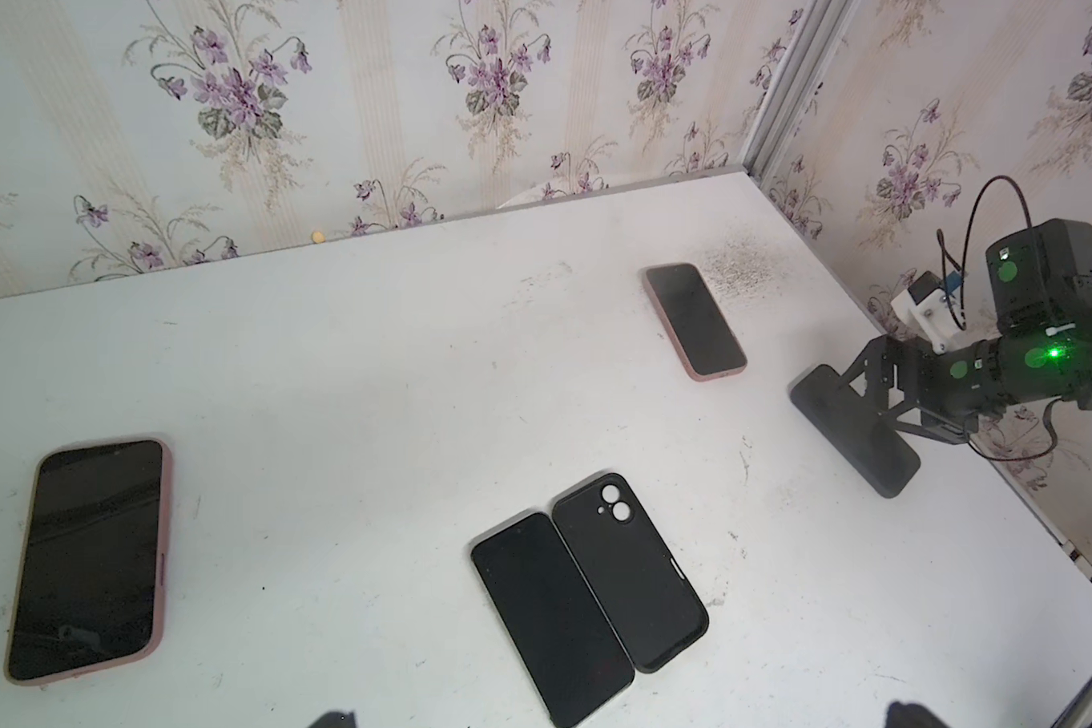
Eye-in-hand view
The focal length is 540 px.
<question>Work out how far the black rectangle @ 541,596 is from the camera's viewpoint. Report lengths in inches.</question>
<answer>17</answer>
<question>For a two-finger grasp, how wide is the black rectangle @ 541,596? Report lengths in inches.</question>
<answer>3</answer>
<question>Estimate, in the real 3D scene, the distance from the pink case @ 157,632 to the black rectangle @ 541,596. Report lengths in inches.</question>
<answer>10</answer>
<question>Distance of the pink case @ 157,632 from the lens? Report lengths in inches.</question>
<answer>14</answer>
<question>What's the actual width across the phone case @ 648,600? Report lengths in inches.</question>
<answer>3</answer>
